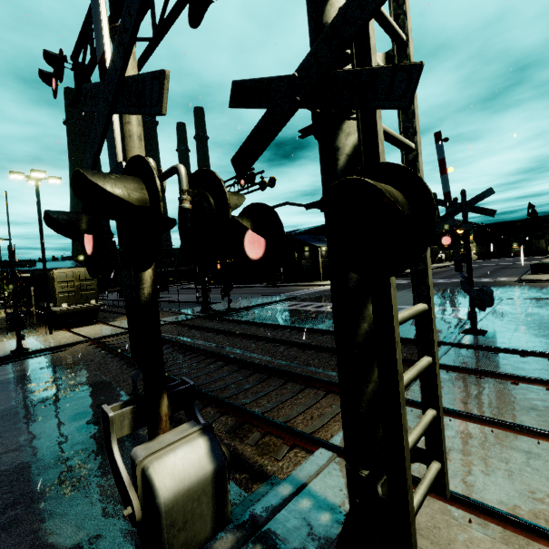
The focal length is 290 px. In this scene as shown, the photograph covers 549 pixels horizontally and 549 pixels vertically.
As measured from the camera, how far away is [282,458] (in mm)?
4854

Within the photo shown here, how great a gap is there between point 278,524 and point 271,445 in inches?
69.3

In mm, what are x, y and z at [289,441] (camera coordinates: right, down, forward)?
(256, 2897, 5095)

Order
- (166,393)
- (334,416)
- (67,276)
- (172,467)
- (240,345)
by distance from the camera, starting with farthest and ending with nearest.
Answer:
(67,276)
(240,345)
(334,416)
(166,393)
(172,467)

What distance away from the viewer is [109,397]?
835 cm

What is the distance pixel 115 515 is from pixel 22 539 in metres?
1.12

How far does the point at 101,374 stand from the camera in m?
10.5

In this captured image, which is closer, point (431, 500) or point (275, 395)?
point (431, 500)

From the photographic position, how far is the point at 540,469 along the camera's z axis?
3.89 meters

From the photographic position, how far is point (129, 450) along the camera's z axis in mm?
5722

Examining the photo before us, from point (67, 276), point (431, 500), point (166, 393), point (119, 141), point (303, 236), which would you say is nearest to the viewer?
point (166, 393)

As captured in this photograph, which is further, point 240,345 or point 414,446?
point 240,345

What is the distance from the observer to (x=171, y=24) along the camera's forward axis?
5.38 meters

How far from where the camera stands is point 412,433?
229 cm

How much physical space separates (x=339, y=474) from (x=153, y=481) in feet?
10.2

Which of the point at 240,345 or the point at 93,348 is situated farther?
the point at 93,348

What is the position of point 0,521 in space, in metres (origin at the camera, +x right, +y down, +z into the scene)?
(-3.92, 3.53, 4.30)

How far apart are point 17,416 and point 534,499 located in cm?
1070

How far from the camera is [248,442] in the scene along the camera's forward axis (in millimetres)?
5385

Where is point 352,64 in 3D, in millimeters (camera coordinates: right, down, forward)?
(559, -1497, 2035)

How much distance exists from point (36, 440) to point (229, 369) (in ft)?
15.7

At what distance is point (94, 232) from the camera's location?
2622mm

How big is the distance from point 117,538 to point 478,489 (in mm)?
4636
